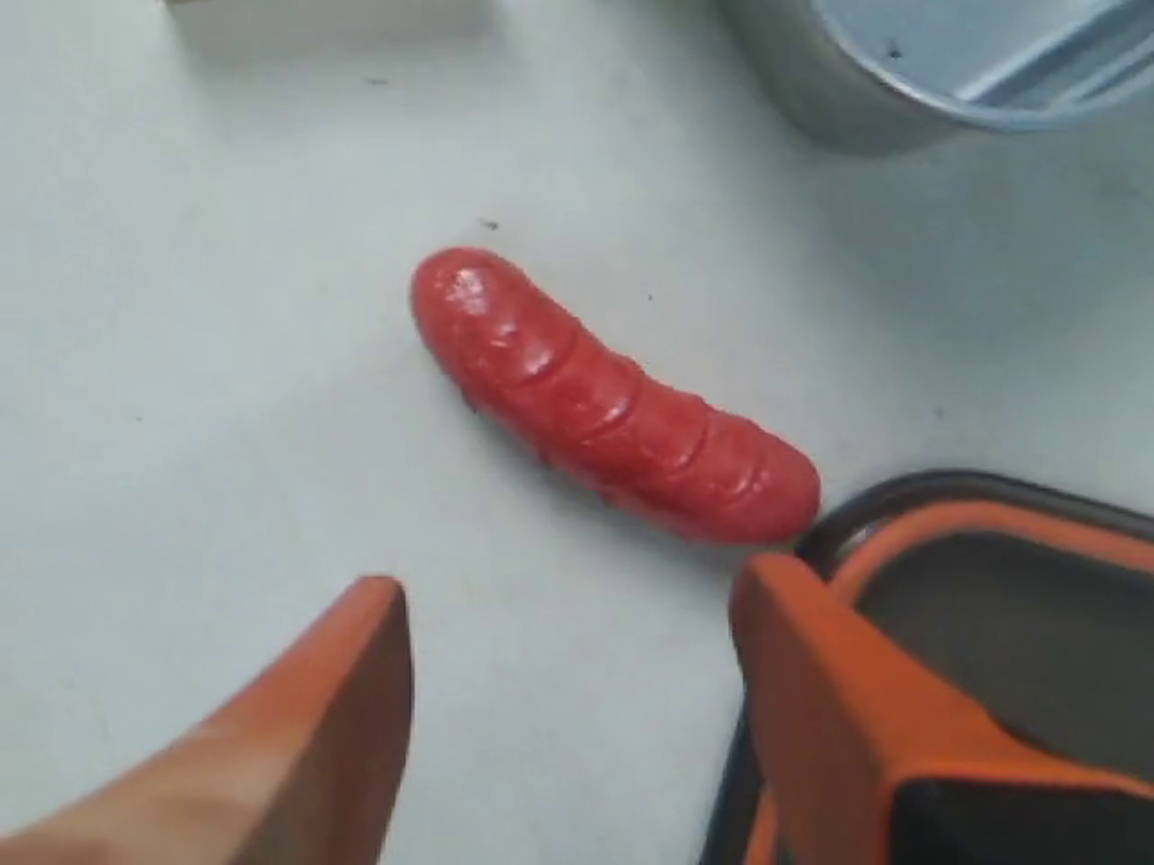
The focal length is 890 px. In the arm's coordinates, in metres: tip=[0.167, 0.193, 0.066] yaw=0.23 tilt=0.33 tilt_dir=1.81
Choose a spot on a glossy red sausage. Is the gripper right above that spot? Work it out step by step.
Glossy red sausage: pixel (695, 467)
Spot straight below the gripper: (575, 534)
Error right in the picture ≈ 0.023 m
Error up in the picture ≈ 0.018 m
Picture right, in the arm's axes = (cos(yaw), sin(yaw)) = (cos(0.23), sin(0.23)) = (0.974, 0.228)
Picture up, in the arm's axes = (-sin(yaw), cos(yaw)) = (-0.228, 0.974)
Move = error right × picture right + error up × picture up = 0.023 × (0.974, 0.228) + 0.018 × (-0.228, 0.974) = (0.018, 0.023) m
Goal = tip + move = (0.167, 0.193) + (0.018, 0.023) = (0.185, 0.216) m
Distance to move = √(0.018² + 0.023²) = 0.029 m
Lined up (within 0.02 m)? 0.029 ≥ 0.02, so no
